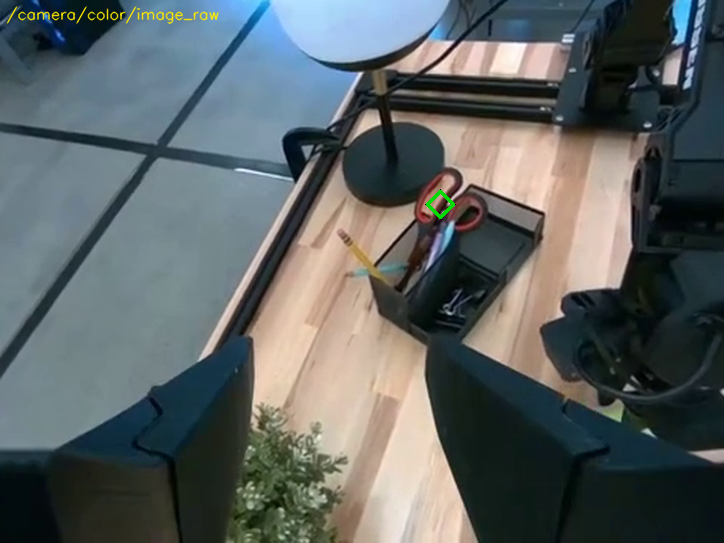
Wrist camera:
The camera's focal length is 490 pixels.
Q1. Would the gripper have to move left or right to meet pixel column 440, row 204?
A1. Right.

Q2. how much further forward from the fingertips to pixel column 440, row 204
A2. 41.8 cm.

